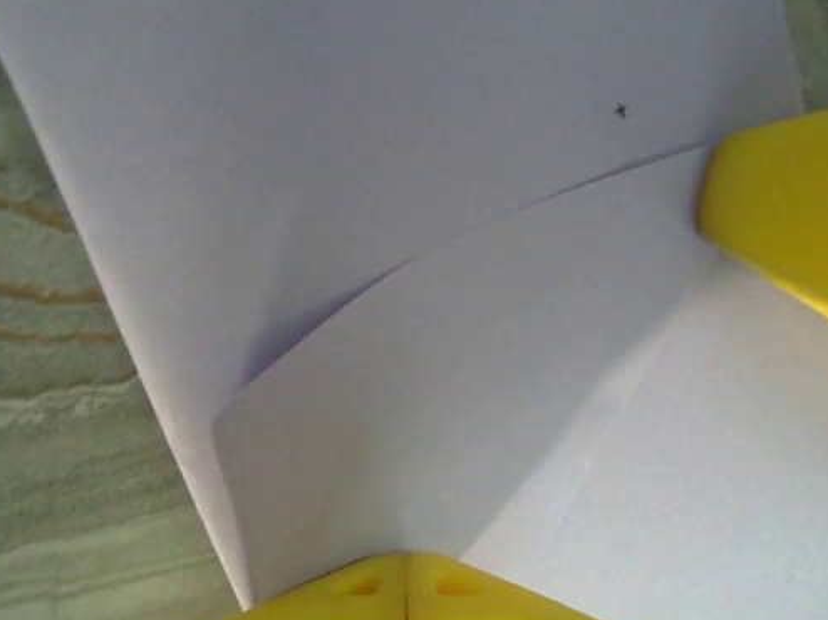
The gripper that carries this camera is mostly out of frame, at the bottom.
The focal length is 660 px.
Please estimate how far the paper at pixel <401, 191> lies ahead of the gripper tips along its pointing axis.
0.3 inches
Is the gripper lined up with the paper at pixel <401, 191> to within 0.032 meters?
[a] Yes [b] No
b
